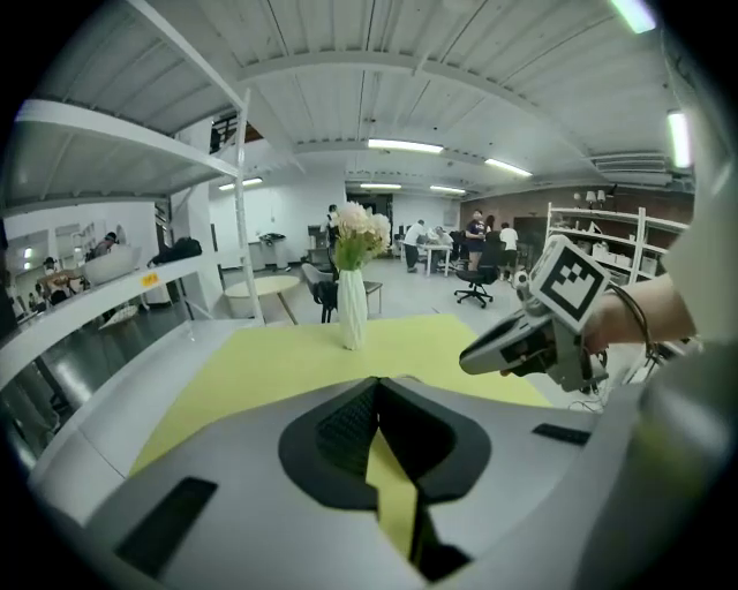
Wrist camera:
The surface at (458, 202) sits 489 centimeters from the camera.
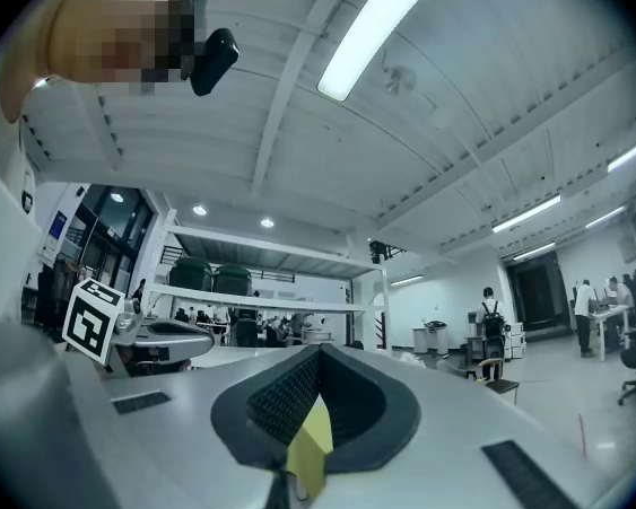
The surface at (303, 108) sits 119 centimeters from the camera.
